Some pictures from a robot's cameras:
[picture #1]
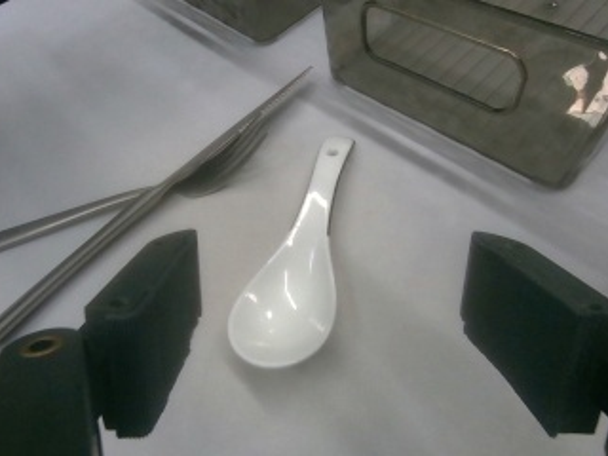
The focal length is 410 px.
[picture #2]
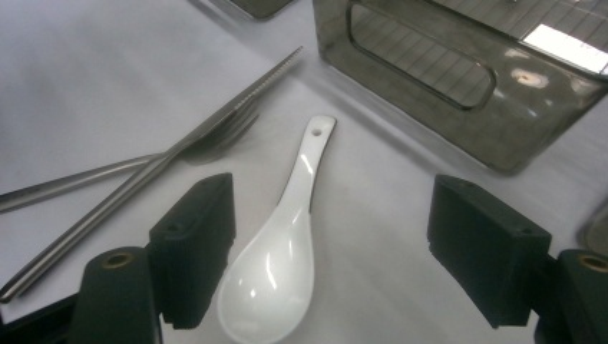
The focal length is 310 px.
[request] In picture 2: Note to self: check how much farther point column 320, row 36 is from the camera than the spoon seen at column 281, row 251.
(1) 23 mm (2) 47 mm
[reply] (2) 47 mm
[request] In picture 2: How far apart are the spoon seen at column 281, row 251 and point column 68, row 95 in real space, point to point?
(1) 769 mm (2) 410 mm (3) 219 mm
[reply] (3) 219 mm
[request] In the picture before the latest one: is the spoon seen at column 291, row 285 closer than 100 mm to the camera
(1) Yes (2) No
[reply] (2) No
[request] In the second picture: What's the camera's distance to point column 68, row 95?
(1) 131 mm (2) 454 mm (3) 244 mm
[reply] (3) 244 mm
